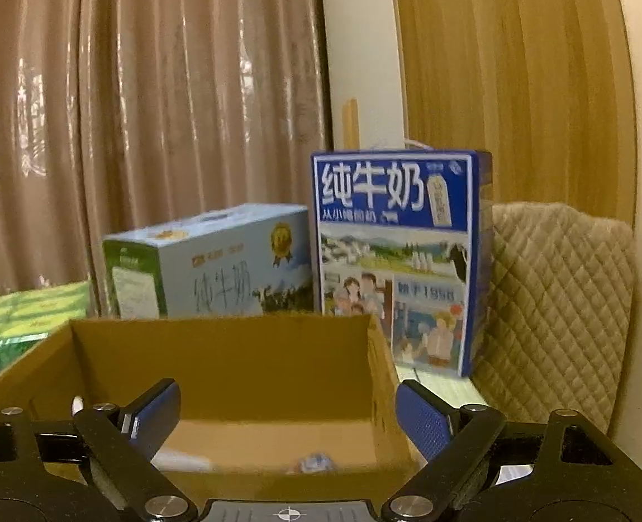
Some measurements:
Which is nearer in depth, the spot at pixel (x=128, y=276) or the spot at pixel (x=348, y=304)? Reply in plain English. The spot at pixel (x=128, y=276) is nearer.
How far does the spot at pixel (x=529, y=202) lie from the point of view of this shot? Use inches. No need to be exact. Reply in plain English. Looks like 24 inches.
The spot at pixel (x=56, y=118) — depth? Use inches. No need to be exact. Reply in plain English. Its depth is about 49 inches.
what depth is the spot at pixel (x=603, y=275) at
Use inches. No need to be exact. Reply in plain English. Around 23 inches.
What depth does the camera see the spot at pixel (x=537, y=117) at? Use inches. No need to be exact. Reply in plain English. The spot at pixel (x=537, y=117) sits about 23 inches away.
